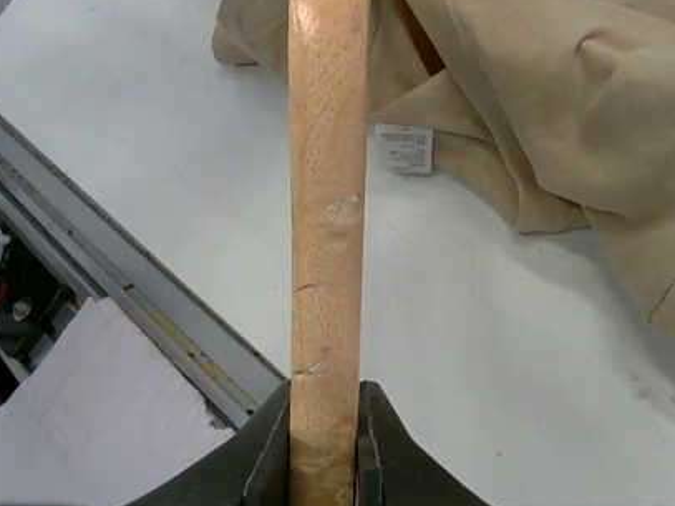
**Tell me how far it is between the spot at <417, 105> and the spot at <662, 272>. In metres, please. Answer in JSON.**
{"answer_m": 0.148}

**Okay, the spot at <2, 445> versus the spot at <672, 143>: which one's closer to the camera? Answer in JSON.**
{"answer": "spot at <672, 143>"}

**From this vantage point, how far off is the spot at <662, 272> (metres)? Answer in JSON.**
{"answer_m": 0.252}

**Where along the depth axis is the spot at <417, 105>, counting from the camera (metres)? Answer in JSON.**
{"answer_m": 0.338}

